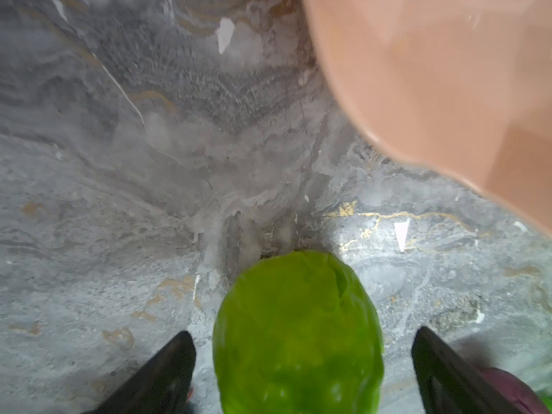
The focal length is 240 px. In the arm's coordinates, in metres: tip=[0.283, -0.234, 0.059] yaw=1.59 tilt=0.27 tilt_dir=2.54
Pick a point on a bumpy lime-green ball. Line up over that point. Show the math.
Bumpy lime-green ball: pixel (299, 333)
Where the gripper would land: (300, 344)
Error right in the picture ~ -0.002 m
Error up in the picture ~ 0.012 m
Picture right, in the arm's axes = (cos(yaw), sin(yaw)) = (cos(1.59), sin(1.59)) = (-0.019, 1.000)
Picture up, in the arm's axes = (-sin(yaw), cos(yaw)) = (-1.000, -0.019)
Move = error right * picture right + error up * picture up = -0.002 * (-0.019, 1.000) + 0.012 * (-1.000, -0.019) = (-0.012, -0.002) m
Goal = tip + move = (0.283, -0.234) + (-0.012, -0.002) = (0.271, -0.236) m
Length of the move = sqrt((-0.012)**2 + (-0.002)**2) = 0.012 m
Already lined up (within 0.02 m)? 0.012 < 0.02, so yes
